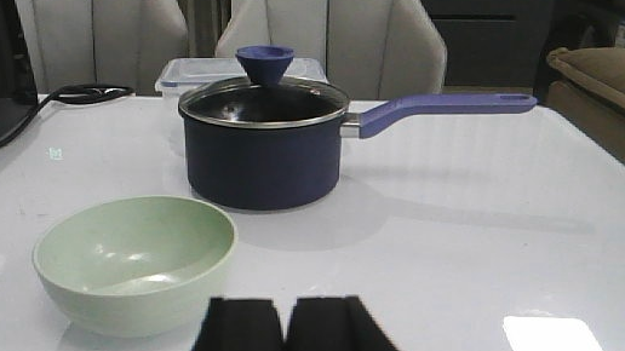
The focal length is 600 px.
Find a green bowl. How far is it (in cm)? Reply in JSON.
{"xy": [130, 266], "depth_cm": 50.4}
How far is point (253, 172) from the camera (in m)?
0.58
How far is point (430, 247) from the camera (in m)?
0.54
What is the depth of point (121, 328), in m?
0.39
